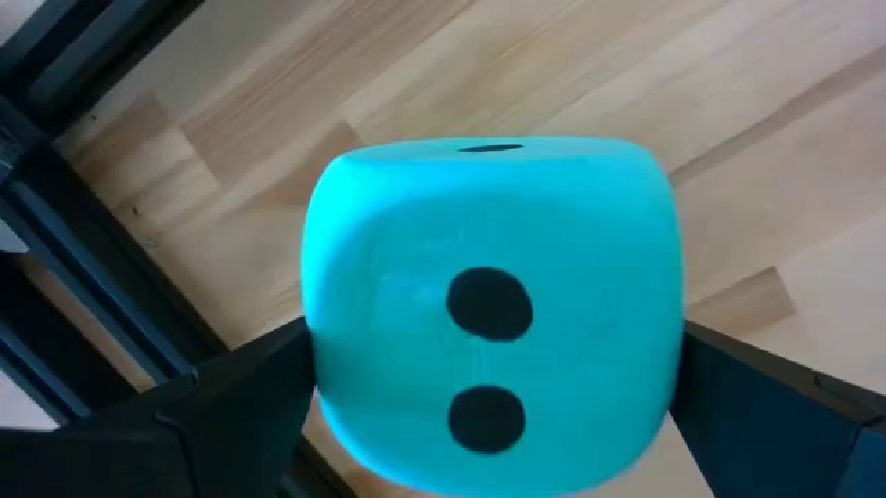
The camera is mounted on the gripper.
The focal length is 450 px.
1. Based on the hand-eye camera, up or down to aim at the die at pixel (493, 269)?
Head up to aim at the die at pixel (493, 269).
